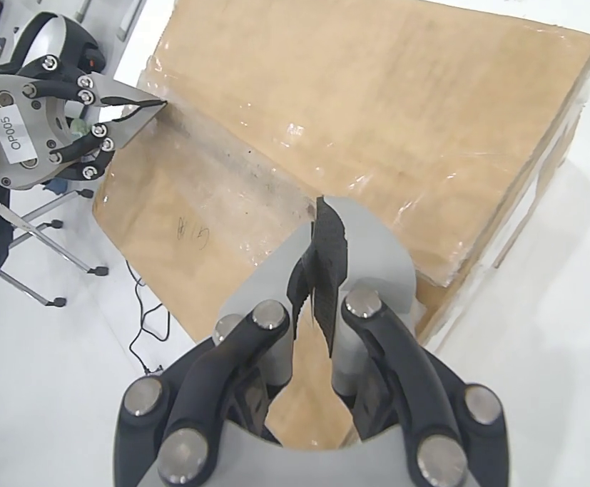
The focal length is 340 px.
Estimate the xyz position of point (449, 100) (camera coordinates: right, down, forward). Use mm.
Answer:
(69, -64, 147)

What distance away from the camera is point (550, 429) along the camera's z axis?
246mm

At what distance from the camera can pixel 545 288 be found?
253 mm

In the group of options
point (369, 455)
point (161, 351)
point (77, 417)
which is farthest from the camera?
point (77, 417)

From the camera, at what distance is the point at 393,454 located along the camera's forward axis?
62mm

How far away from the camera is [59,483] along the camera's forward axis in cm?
188.4

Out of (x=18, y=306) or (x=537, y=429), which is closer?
(x=537, y=429)

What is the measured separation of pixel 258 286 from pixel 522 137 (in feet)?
0.39

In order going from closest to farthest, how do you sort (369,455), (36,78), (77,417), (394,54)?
(369,455)
(394,54)
(36,78)
(77,417)

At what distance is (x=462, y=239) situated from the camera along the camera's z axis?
0.14 metres

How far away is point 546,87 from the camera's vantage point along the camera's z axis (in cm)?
12.4

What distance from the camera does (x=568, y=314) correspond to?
0.24m

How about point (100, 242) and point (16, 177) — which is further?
point (100, 242)

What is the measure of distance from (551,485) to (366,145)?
294 mm

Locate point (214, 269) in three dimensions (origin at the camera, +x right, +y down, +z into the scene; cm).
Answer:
(-5.5, 1.8, 23.1)

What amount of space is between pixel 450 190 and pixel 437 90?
0.05 metres

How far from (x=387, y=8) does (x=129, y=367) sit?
5.848ft

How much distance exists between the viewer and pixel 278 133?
208 millimetres

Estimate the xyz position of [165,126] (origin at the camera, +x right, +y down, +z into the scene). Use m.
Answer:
(-0.106, -0.093, 0.275)

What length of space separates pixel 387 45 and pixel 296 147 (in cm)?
7.3

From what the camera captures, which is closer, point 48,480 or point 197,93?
point 197,93

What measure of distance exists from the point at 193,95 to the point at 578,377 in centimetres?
36.0

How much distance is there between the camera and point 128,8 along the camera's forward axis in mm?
1879
